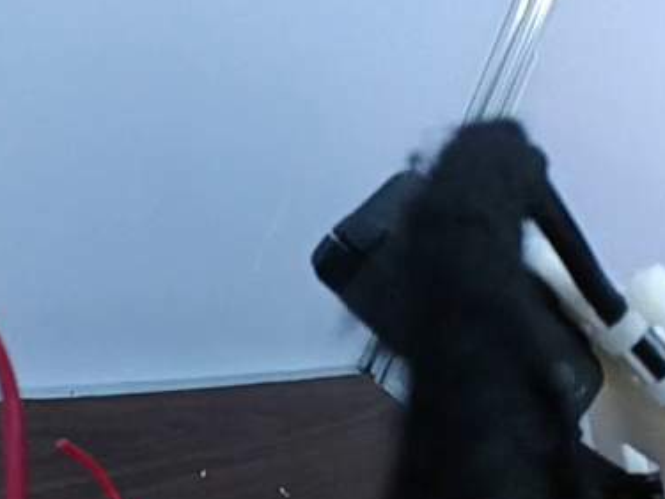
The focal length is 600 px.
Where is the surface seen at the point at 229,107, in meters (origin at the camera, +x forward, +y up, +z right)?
(0.439, 0.107, -0.077)

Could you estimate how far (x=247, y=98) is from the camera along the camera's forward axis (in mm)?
446

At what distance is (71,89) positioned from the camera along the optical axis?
35.4 centimetres

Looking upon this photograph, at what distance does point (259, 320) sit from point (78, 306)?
0.596 feet

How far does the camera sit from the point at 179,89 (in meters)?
0.406

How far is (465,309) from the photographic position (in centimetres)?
8.1

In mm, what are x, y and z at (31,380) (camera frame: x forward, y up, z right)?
(411, -96, -232)

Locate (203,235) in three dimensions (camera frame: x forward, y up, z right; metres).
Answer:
(0.472, 0.012, -0.103)

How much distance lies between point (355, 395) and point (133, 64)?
1.226 ft

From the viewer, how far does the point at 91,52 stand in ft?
1.156

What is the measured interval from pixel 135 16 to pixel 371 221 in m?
0.334

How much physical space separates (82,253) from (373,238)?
14.30 inches

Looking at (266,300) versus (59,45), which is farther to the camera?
(266,300)

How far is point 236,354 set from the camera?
0.550 meters

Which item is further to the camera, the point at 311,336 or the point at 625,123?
the point at 311,336

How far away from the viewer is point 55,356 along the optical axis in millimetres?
420

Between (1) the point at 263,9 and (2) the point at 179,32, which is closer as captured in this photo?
(2) the point at 179,32

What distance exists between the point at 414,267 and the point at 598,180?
1.698 ft

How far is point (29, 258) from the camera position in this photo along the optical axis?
0.379 m

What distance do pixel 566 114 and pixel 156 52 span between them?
0.399m

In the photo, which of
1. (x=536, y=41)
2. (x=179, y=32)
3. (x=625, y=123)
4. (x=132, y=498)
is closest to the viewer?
(x=132, y=498)

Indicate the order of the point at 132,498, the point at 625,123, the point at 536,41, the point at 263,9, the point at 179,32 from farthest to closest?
the point at 536,41
the point at 625,123
the point at 263,9
the point at 179,32
the point at 132,498

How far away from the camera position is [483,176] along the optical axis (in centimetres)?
8.2
